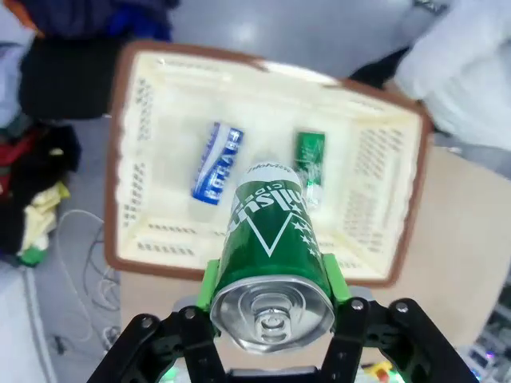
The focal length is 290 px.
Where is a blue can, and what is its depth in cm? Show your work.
Position in the image: (216, 161)
Opposite edges: (202, 201), (230, 126)
Apparent span = √((230 − 202)² + (201 − 126)²) = 80 px
Physical span ≈ 12.5 cm
Depth = focal length × physical span ÷ apparent span = 290 × 12.5 ÷ 80 = 45.3 cm
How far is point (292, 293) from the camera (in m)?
0.106
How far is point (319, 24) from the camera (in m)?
1.235
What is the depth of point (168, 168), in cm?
48.3
